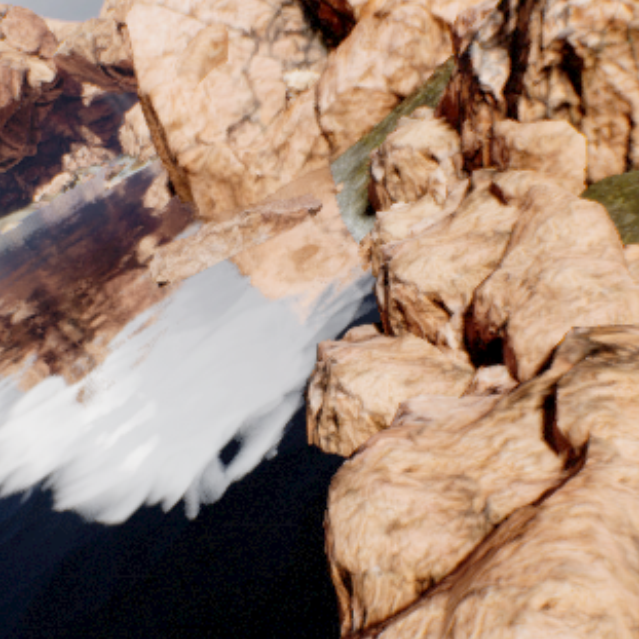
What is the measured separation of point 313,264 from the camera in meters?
37.5

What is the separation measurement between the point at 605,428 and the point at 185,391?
21.9 meters

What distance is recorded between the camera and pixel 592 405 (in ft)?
41.2

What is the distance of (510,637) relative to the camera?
8.58 meters

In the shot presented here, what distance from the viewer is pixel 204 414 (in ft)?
92.0

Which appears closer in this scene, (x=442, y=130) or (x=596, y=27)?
(x=596, y=27)

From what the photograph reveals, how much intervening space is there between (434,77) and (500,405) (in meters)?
40.6

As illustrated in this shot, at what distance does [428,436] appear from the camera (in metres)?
15.3

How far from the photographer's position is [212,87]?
2425 inches

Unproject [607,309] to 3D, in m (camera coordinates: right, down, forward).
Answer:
(6.93, -0.25, 17.01)

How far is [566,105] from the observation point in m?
25.3

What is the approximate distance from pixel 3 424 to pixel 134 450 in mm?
14688

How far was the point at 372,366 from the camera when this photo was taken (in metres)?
21.7

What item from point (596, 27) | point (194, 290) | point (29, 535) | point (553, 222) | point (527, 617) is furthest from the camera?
point (194, 290)

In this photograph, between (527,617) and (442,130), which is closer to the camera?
(527,617)

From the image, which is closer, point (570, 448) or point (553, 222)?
point (570, 448)

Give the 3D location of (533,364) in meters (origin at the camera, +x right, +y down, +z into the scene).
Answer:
(5.19, 1.12, 17.04)

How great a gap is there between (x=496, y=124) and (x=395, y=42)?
27.9 metres

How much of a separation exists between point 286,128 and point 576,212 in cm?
4165

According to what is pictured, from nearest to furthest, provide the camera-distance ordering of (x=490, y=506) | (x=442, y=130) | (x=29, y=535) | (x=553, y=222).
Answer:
(x=490, y=506) → (x=553, y=222) → (x=29, y=535) → (x=442, y=130)

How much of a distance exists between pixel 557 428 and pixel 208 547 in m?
12.3

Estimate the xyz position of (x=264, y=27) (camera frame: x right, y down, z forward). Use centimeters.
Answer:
(-559, -2791, 6255)

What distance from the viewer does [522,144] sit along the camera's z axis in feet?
83.3
